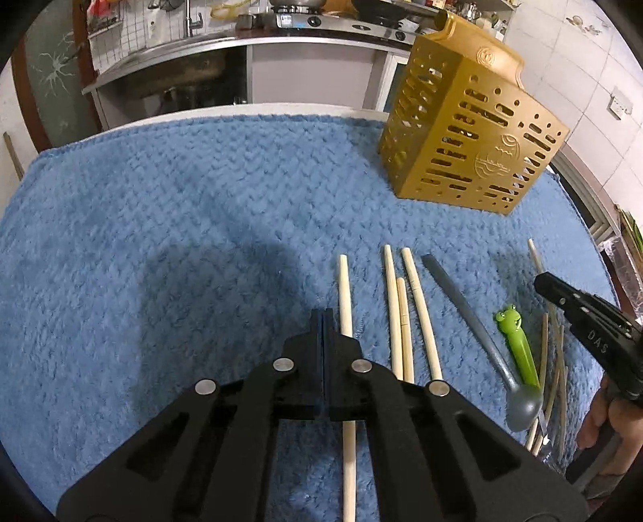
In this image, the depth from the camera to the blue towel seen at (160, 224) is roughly 151 millimetres.
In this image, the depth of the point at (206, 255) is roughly 144 millimetres.
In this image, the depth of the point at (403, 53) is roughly 771 millimetres.
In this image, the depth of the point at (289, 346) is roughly 91 millimetres.
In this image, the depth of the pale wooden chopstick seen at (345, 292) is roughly 141 millimetres.
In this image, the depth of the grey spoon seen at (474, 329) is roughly 140 millimetres.
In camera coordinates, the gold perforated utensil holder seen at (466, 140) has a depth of 145 millimetres.
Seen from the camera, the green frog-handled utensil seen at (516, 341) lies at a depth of 132 millimetres.
